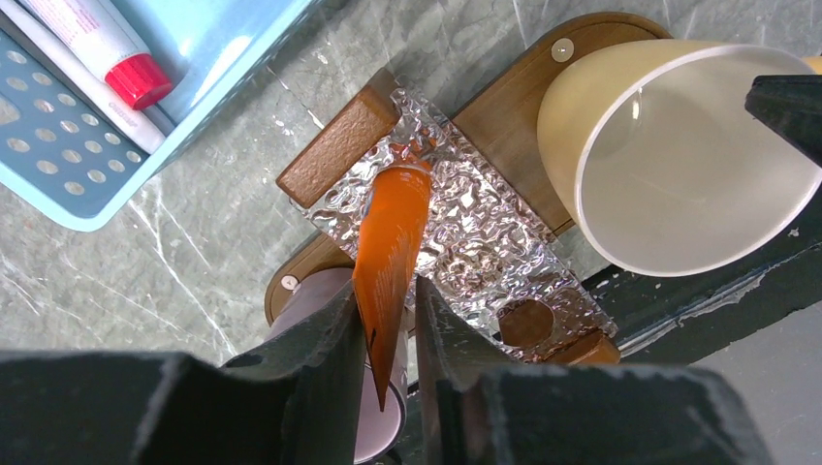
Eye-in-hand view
Q: Quick sanity check: is the tray at (504, 116) closer than 20 centimetres to the end effector tips? Answer yes or no.
A: yes
Q: Which is closer to the manipulator's fingertips, the toothbrush at (116, 115) or the toothpaste at (389, 242)?
A: the toothpaste
Q: Checking alignment with the blue basket at (59, 145): does the arm go left or right?
A: left
Q: In gripper-forward terms, how far away is the blue basket at (59, 145) from the tips?
A: 9.3 centimetres
